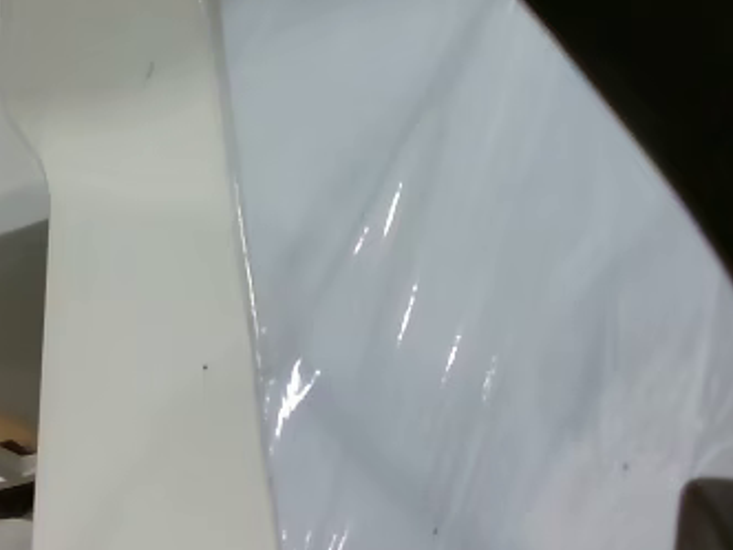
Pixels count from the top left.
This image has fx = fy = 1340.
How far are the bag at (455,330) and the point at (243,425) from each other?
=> ~2.3 inches
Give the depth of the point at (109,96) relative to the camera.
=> ~15.3 inches
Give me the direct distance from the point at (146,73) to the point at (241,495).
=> ~5.3 inches
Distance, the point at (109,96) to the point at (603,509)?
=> ~7.7 inches
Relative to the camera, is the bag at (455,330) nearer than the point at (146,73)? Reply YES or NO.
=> YES
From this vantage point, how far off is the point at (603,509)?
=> ~10.7 inches
